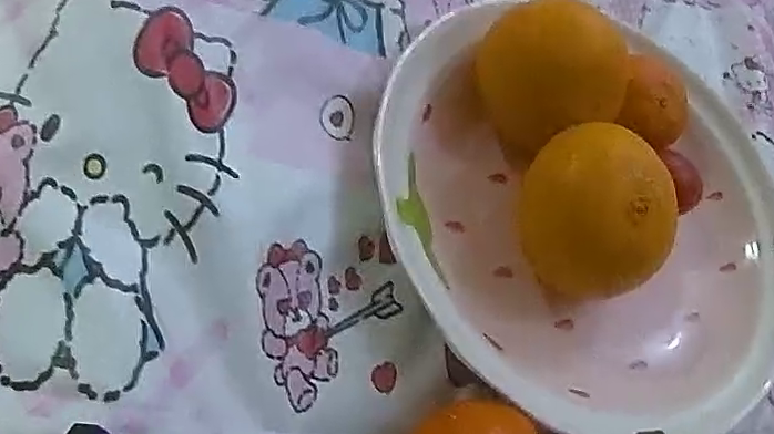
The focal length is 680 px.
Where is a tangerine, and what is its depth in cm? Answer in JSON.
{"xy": [598, 198], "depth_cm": 21.5}
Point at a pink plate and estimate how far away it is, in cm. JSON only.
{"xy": [691, 348], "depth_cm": 25.9}
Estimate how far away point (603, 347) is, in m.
0.252
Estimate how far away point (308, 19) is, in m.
0.251
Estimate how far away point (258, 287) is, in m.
0.211
